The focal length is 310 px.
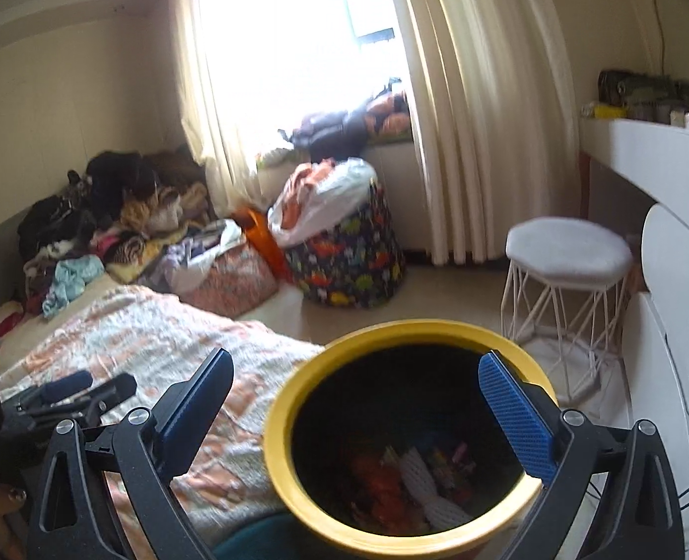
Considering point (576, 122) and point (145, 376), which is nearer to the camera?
point (145, 376)

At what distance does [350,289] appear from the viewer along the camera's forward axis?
1.300 metres

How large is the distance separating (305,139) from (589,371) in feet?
5.525

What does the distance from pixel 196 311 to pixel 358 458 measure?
0.435m

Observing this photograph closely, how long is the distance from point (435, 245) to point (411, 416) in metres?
0.993

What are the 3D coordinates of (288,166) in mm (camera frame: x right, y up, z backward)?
(-335, 667, -1694)

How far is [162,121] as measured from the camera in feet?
6.974

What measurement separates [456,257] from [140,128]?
8.954 ft

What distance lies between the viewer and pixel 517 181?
1043mm

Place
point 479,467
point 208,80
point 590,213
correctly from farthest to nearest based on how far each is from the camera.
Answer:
1. point 208,80
2. point 590,213
3. point 479,467

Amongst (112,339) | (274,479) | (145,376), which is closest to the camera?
(274,479)

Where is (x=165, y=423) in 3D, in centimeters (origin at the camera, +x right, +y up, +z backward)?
(-5.2, -4.2, -7.0)

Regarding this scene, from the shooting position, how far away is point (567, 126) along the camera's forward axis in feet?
2.617

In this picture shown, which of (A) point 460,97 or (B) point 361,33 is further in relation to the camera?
(B) point 361,33

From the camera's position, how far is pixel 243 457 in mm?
271

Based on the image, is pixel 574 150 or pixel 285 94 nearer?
pixel 574 150

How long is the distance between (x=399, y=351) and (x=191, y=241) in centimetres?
149.9

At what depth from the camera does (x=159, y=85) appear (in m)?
1.950

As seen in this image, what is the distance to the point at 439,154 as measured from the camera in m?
1.088

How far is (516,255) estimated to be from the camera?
626 millimetres

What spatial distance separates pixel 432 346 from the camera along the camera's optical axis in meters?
0.349

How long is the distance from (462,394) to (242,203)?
174.3 centimetres

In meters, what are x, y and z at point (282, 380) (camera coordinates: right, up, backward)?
(-0.078, -0.126, -0.365)
